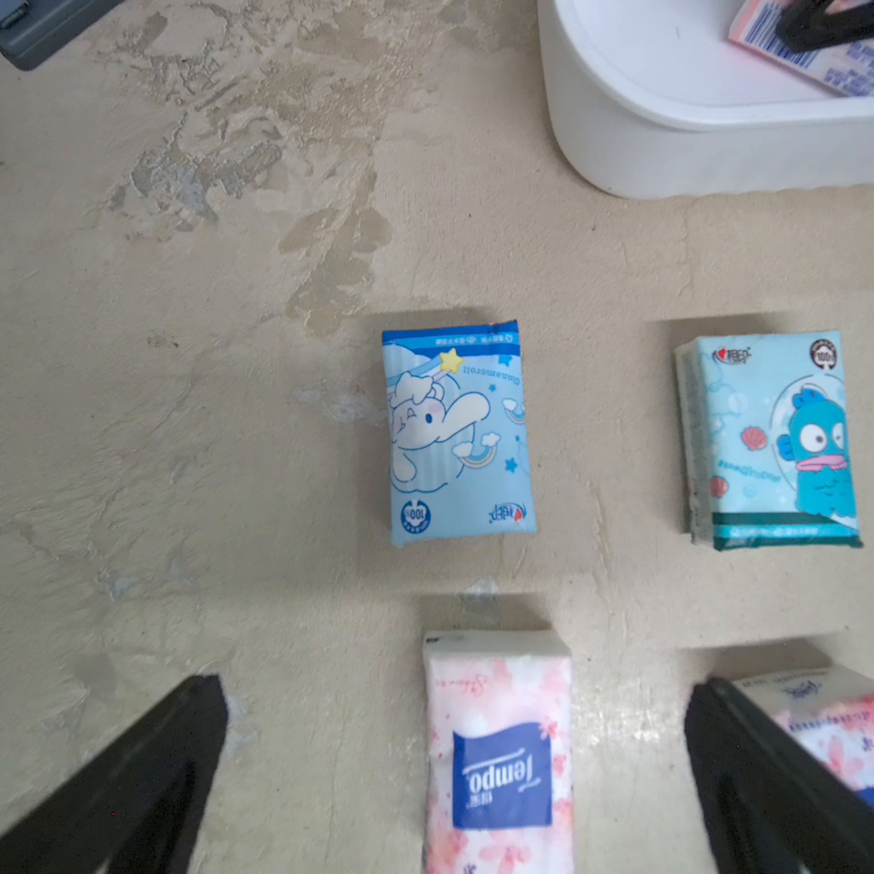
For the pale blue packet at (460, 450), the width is 0.05 m.
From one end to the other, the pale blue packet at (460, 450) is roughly 0.07 m.
